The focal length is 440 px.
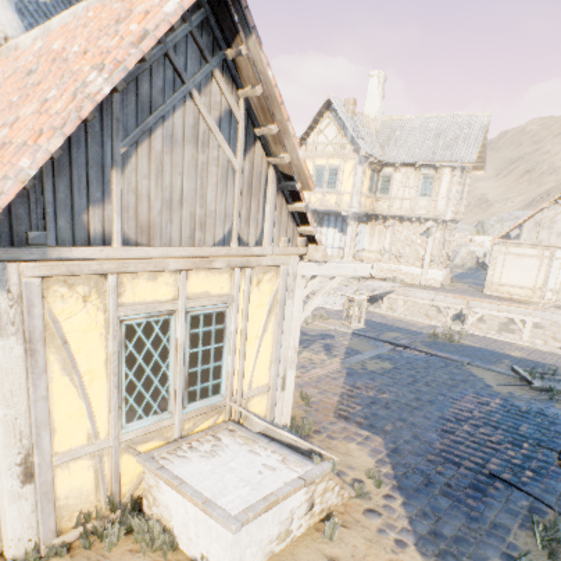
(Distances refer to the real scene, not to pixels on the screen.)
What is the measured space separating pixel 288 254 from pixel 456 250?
42.3 metres

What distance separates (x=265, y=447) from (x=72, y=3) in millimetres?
12032

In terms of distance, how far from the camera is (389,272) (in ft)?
96.7

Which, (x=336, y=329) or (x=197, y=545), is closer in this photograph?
(x=197, y=545)

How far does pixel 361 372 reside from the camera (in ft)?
35.3

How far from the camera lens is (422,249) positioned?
1125 inches

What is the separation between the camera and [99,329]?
4.33 metres

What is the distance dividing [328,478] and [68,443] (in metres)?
2.96

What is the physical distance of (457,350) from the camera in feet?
45.1

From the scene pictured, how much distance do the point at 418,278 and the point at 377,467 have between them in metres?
23.4

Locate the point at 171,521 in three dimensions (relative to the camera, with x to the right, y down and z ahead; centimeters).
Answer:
(-119, 264, 447)

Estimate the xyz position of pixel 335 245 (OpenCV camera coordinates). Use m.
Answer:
(3.50, -2.09, 29.79)

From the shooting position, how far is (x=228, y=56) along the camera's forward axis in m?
5.05

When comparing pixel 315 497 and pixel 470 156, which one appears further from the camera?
pixel 470 156

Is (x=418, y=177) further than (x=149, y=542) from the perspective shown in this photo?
Yes

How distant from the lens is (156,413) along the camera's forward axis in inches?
197

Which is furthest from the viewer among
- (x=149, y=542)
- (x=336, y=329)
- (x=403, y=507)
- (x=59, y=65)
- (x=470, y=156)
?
(x=470, y=156)

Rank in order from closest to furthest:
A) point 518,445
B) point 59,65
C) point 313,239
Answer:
point 59,65 < point 313,239 < point 518,445

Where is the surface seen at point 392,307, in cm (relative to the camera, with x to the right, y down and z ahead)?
(638, 173, 2597)

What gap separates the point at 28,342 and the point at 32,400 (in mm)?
561

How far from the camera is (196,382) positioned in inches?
214

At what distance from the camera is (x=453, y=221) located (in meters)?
29.0

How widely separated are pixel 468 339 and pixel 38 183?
14553 mm
